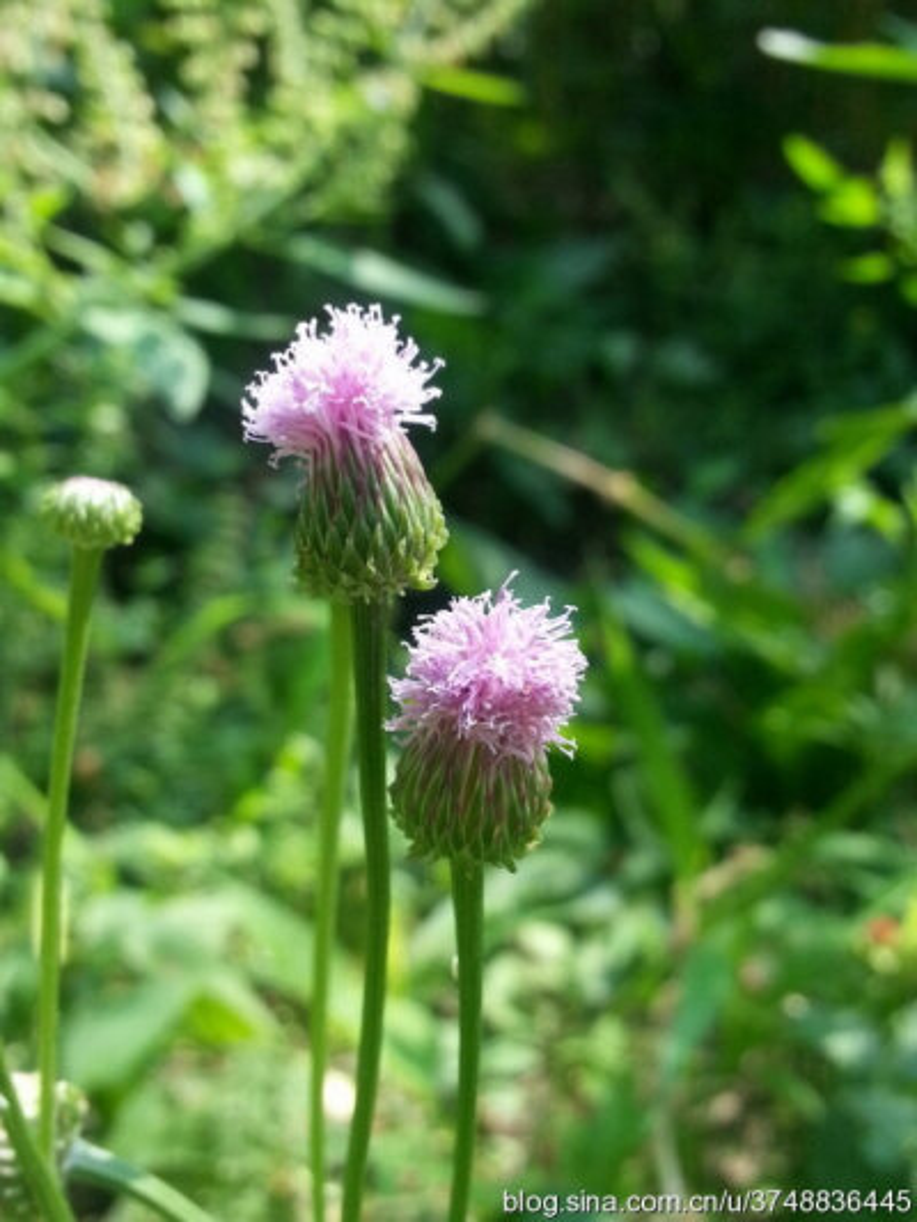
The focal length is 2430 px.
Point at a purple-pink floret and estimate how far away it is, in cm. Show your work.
Location: (340, 386)
Edges: (244, 423), (439, 361)
Size in pixels = √((439 - 244)² + (423 - 361)²) = 205 px
Actual size ≈ 2.1 cm
Distance = focal length · actual size / size in pixels = 2430 · 2.1 / 205 = 24.9 cm
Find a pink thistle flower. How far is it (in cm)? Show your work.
Location: (354, 452)
Edges: (328, 306), (379, 599)
Size in pixels = √((379 - 328)² + (599 - 306)²) = 297 px
Actual size ≈ 3.1 cm
Distance = focal length · actual size / size in pixels = 2430 · 3.1 / 297 = 25.4 cm
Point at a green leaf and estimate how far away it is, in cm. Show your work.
Location: (654, 750)
Edges: (606, 604), (695, 872)
Size in pixels = √((695 - 606)² + (872 - 604)²) = 282 px
Actual size ≈ 6.8 cm
Distance = focal length · actual size / size in pixels = 2430 · 6.8 / 282 = 58.6 cm
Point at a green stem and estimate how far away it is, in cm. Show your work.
Location: (58, 828)
Edges: (44, 1154), (81, 549)
Size in pixels = √((81 - 44)² + (1154 - 549)²) = 606 px
Actual size ≈ 6.5 cm
Distance = focal length · actual size / size in pixels = 2430 · 6.5 / 606 = 26.1 cm
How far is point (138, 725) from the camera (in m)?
0.62
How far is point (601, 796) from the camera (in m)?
0.69
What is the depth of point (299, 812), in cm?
59.1
